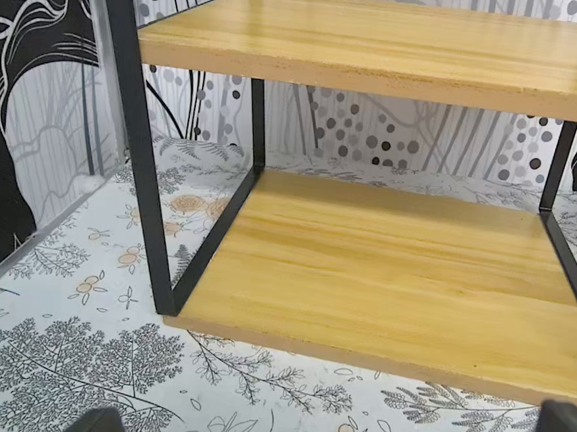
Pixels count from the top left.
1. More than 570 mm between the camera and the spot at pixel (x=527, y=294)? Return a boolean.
false
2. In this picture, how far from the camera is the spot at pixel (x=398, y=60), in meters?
0.206 m from the camera.
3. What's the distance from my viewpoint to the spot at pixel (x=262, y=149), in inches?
18.8 in, roughly.
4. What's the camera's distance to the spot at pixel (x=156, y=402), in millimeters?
272 mm.
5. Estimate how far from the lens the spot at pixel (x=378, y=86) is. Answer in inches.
About 7.7 in.
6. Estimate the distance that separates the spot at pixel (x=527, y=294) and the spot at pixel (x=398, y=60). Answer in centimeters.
Approximately 22.3 cm.
